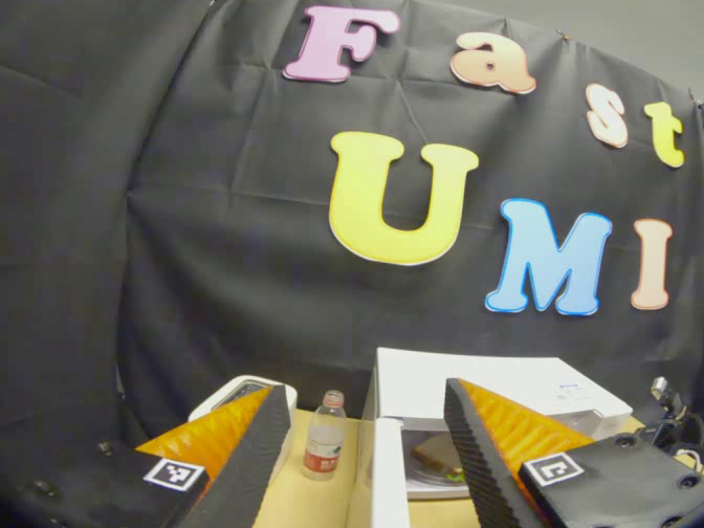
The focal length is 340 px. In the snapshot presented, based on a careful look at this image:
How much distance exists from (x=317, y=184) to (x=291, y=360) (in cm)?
48.2

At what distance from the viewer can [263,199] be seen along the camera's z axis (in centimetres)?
76.0

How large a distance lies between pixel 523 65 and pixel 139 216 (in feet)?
3.911

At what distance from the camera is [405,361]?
2.020 ft

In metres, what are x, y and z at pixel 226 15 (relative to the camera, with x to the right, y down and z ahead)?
(-0.427, -0.910, 0.745)

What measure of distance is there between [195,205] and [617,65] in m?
1.530

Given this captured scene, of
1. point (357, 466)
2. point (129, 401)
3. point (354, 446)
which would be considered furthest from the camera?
point (129, 401)

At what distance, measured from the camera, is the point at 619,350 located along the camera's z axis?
76.6cm

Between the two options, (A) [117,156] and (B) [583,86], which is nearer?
(A) [117,156]

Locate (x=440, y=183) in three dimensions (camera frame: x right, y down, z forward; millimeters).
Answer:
(216, -220, 773)

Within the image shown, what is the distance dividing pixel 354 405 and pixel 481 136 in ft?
2.787

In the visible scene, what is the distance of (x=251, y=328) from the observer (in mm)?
757

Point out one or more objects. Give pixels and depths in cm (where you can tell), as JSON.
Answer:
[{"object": "white flat oven door", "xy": [387, 524]}, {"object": "red label", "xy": [325, 449], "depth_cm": 51.4}]

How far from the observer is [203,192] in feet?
2.442

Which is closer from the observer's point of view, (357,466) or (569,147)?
(357,466)

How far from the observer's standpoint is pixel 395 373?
1.827 feet

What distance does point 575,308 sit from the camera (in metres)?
0.769

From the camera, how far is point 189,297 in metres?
0.749
